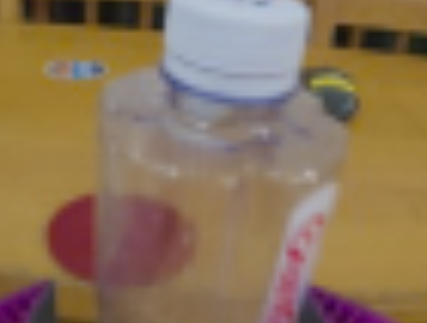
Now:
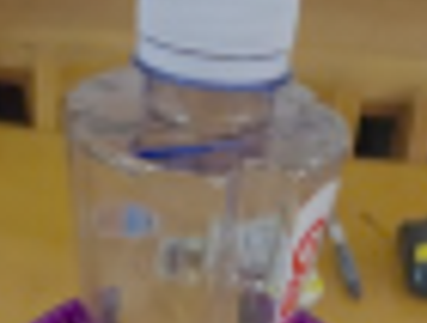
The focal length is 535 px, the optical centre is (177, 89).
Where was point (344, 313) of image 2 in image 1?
hidden
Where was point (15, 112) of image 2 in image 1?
out of view
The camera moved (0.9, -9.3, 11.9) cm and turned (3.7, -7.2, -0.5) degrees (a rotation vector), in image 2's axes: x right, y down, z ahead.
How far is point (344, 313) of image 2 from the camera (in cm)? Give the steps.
In image 1: hidden, so can't triangulate
Depth by eye ≈ 33.4 cm
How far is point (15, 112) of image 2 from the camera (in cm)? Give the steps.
In image 1: out of view, so can't triangulate
Depth by eye ≈ 67.8 cm
